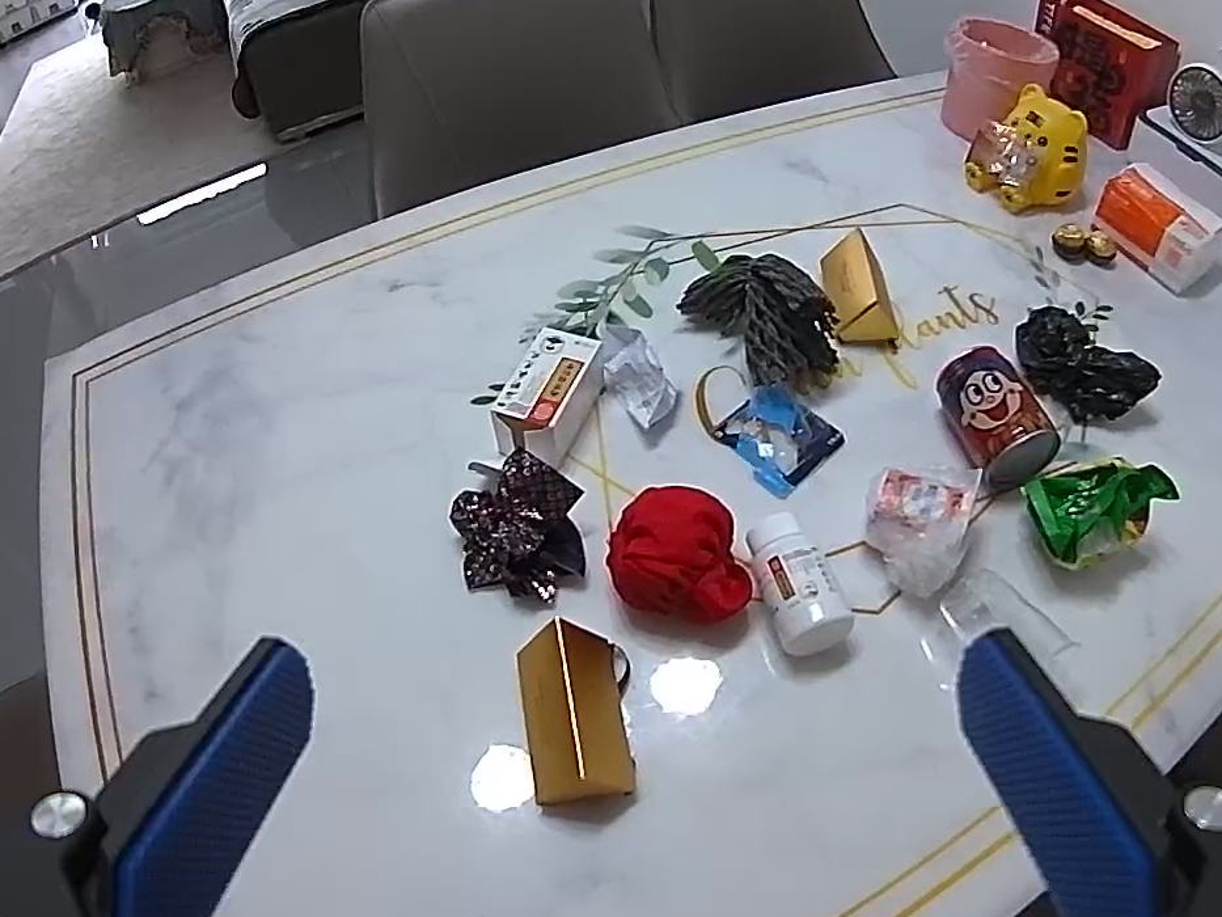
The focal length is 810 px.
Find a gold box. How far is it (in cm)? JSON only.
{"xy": [580, 756], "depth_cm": 38.1}
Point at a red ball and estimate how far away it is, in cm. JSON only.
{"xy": [668, 549], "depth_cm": 44.4}
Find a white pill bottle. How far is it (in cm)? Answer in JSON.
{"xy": [793, 573], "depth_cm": 44.9}
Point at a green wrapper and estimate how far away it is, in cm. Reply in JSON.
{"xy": [1090, 512], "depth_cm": 44.9}
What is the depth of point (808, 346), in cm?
57.2
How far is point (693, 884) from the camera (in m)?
0.372
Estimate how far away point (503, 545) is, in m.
0.481
